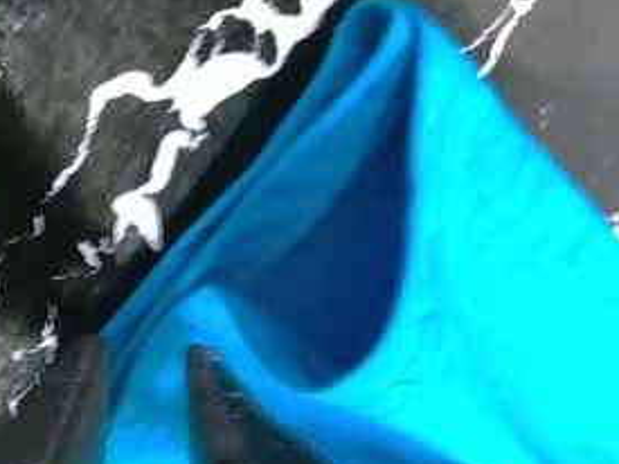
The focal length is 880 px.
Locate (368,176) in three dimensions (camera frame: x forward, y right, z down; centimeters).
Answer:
(15.7, 1.0, -1.0)

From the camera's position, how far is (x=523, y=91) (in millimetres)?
187

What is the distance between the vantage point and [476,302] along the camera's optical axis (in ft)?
0.62

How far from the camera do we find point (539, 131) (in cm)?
19.4

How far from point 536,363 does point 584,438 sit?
3.6 cm

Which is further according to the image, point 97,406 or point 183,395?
point 183,395

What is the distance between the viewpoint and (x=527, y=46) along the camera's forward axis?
18.2cm

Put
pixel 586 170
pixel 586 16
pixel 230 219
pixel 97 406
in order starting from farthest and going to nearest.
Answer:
pixel 586 170 → pixel 586 16 → pixel 230 219 → pixel 97 406

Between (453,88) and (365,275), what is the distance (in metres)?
0.04

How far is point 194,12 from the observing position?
0.14 metres

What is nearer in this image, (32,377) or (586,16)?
(32,377)

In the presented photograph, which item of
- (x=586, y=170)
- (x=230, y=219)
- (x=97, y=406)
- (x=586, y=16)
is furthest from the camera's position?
(x=586, y=170)

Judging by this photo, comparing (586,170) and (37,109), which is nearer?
(37,109)

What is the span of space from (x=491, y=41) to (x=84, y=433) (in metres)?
0.11

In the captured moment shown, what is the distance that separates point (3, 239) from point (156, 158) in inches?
1.15

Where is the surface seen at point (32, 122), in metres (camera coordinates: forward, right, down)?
(0.133, -0.043, -0.017)

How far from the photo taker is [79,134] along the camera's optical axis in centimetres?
13.9

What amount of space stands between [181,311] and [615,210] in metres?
0.12

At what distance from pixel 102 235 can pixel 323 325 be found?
0.04 meters

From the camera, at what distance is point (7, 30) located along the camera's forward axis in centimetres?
12.6

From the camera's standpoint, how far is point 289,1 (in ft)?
0.49

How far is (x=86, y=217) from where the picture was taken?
0.477ft

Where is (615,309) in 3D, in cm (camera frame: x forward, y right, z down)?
(21.6, 6.9, 1.8)
